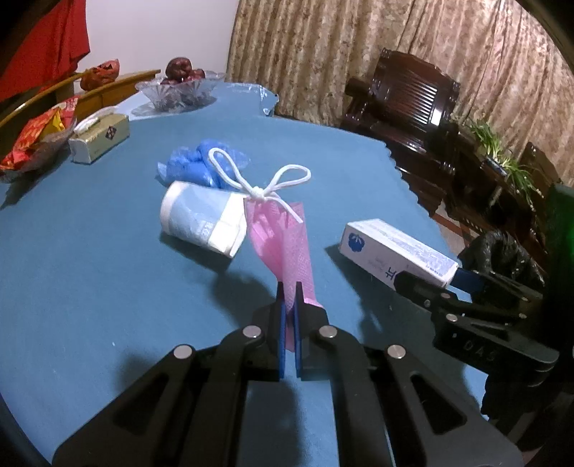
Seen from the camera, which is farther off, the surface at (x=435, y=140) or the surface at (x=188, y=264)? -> the surface at (x=435, y=140)
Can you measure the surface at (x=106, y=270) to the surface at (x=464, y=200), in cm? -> 184.2 centimeters
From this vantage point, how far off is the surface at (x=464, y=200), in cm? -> 123.1 centimeters
